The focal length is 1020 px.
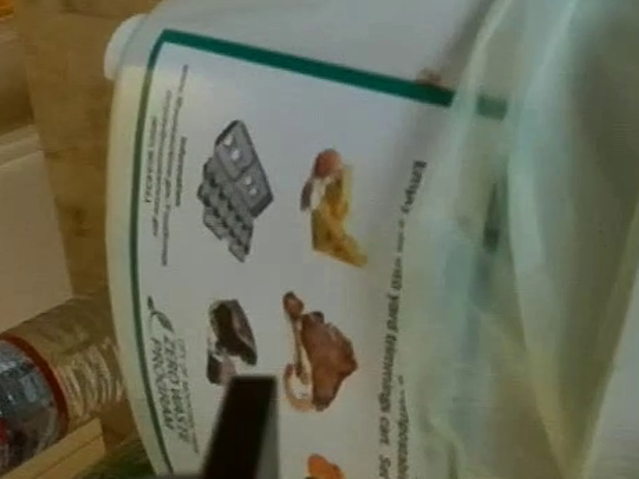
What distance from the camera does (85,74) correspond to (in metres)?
0.564

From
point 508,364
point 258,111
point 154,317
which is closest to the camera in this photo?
point 508,364

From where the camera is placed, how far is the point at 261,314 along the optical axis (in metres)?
0.263

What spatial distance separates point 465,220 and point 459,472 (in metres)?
0.056

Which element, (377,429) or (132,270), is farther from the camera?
(132,270)

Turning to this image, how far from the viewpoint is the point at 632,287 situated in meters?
0.172

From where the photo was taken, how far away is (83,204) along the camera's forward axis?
60.8 centimetres

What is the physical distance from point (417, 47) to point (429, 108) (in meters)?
0.016

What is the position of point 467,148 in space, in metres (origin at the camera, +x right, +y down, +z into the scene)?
(0.030, -0.018, 0.209)

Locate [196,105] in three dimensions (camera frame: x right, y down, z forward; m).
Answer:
(-0.032, -0.034, 0.267)

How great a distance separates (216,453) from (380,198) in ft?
0.355

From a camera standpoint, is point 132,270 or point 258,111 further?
point 132,270

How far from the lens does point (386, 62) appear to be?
0.230 metres

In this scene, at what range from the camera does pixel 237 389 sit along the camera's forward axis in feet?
0.485

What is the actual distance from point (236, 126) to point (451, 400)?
9.0 centimetres

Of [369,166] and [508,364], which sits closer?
[508,364]

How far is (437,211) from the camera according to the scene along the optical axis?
21.3cm

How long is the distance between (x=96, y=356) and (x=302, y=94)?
0.327 meters

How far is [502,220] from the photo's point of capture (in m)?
0.202

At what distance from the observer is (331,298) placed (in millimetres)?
243

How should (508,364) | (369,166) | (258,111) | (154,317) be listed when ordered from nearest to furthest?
(508,364) < (369,166) < (258,111) < (154,317)

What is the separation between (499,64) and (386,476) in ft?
0.334

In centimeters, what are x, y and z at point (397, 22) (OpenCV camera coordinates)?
(1.8, -4.9, 23.2)
